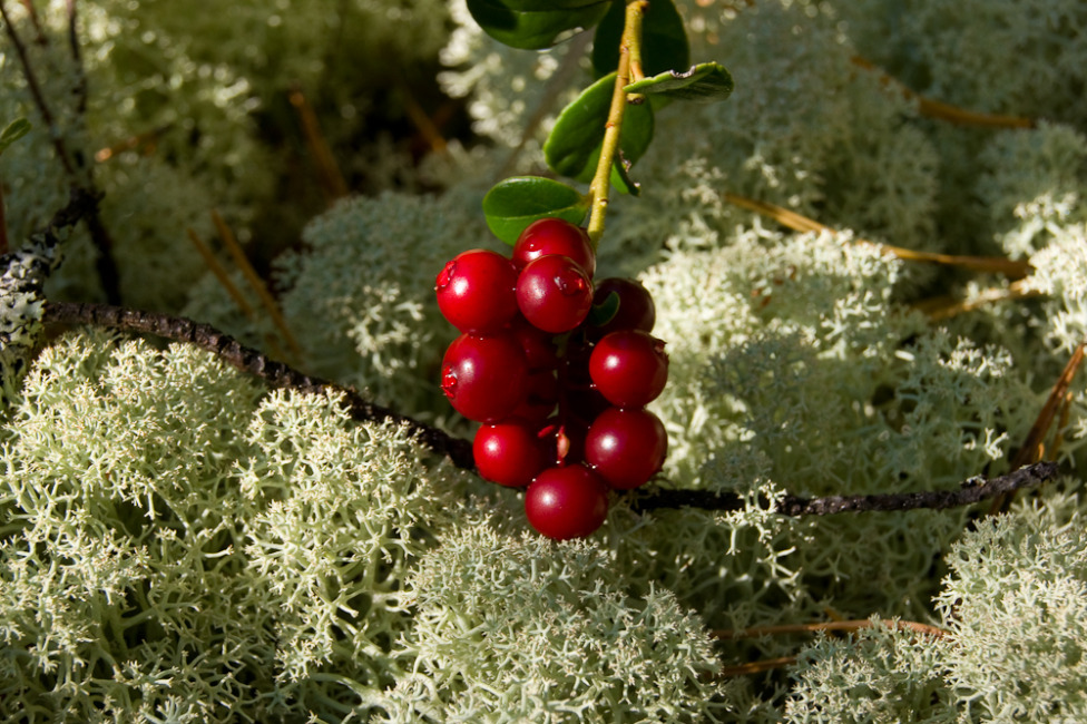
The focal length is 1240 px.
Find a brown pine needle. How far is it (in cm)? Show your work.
Pixel: (898, 252)
Opposite edges: (724, 198), (1029, 272)
Size in pixels = √((1029 − 724)² + (272 − 198)²) = 314 px
Actual size ≈ 3.7 cm
Depth = focal length × actual size / size in pixels = 1240 × 3.7 / 314 = 14.6 cm
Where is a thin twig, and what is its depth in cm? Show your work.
Pixel: (253, 365)
Opposite edges: (49, 302), (470, 446)
Size in pixels = √((470 − 49)² + (446 − 302)²) = 445 px
Actual size ≈ 4.2 cm
Depth = focal length × actual size / size in pixels = 1240 × 4.2 / 445 = 11.7 cm
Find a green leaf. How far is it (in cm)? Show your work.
Pixel: (590, 130)
Opposite edges: (545, 158), (648, 104)
Size in pixels = √((648 − 545)² + (158 − 104)²) = 116 px
Actual size ≈ 1.2 cm
Depth = focal length × actual size / size in pixels = 1240 × 1.2 / 116 = 12.8 cm
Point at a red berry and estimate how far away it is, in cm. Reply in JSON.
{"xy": [485, 377], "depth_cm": 10.6}
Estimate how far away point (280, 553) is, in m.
0.113
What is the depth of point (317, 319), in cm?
14.4
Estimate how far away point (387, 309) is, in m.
0.142
